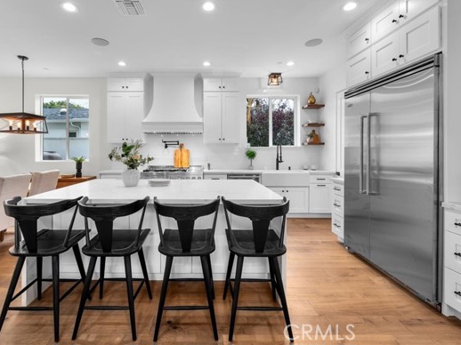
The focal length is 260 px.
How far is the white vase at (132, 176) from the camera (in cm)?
266.0
